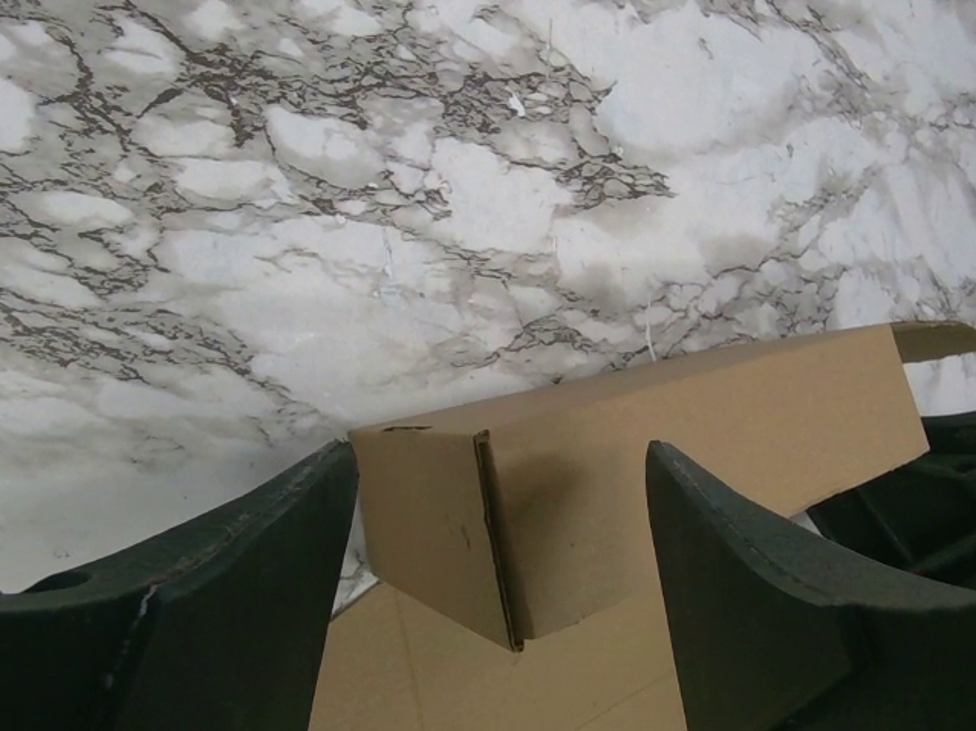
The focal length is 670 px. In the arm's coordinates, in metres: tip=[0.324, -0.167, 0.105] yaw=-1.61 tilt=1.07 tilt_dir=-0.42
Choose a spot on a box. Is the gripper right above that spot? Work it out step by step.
Box: at (499, 479)
Going straight down, the gripper lands at: (495, 455)
Gap right in the picture ≈ 0.001 m
Gap up in the picture ≈ -0.006 m
Picture right, in the arm's axes = (cos(yaw), sin(yaw)) = (cos(-1.61), sin(-1.61)) = (-0.039, -0.999)
Picture up, in the arm's axes = (-sin(yaw), cos(yaw)) = (0.999, -0.039)
Move = gap right × picture right + gap up × picture up = 0.001 × (-0.039, -0.999) + (-0.006) × (0.999, -0.039) = (-0.006, -0.001) m
Target = tip + move = (0.324, -0.167) + (-0.006, -0.001) = (0.318, -0.168) m
Length of the move = √((-0.006)² + (-0.001)²) = 0.006 m
Lined up (within 0.02 m)? 0.006 < 0.02, so yes
